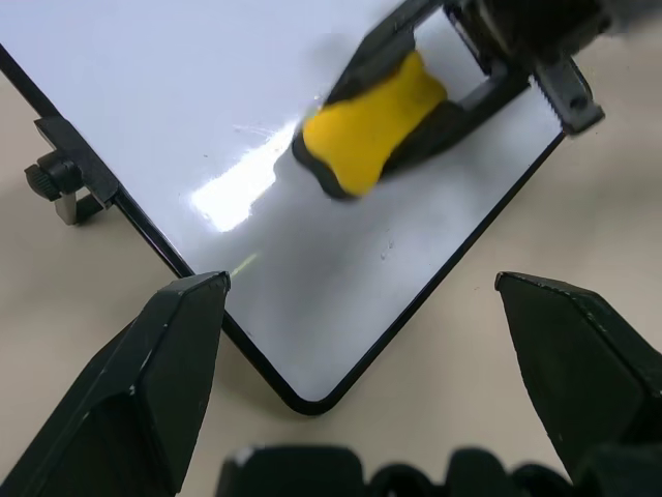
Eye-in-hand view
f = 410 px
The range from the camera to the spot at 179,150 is 14.6 cm.
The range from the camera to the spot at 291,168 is 16.4 cm.
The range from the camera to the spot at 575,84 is 14.5 cm.
